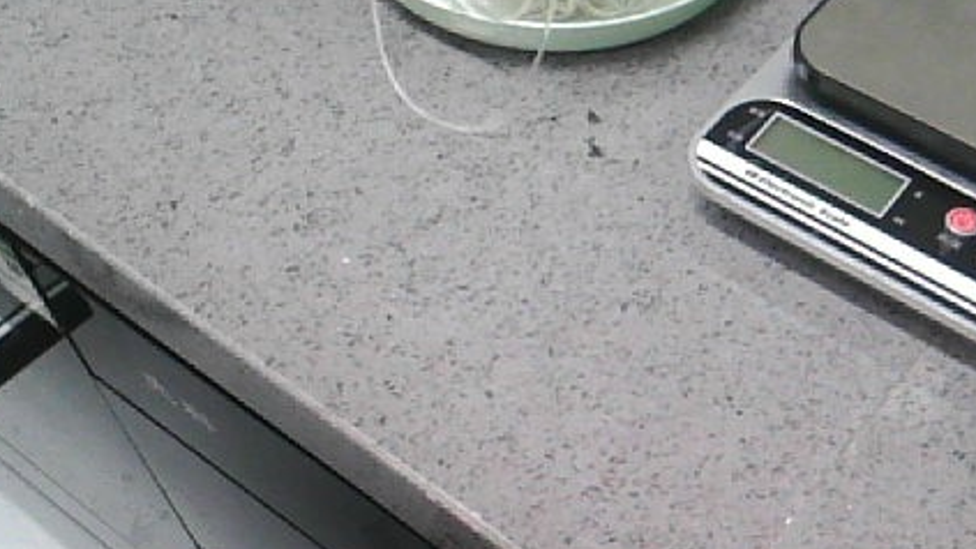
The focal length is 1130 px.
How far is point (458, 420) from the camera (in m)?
0.363
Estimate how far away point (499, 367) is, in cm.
37.4
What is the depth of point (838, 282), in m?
0.396
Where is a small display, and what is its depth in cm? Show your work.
Location: (868, 185)
Edge pixels: (760, 132), (895, 199)
Span in the image = √((895 - 760)² + (199 - 132)²) = 151 px
Physical span ≈ 5.3 cm
Depth = focal length × physical span / span in the image = 1130 × 5.3 / 151 = 39.7 cm
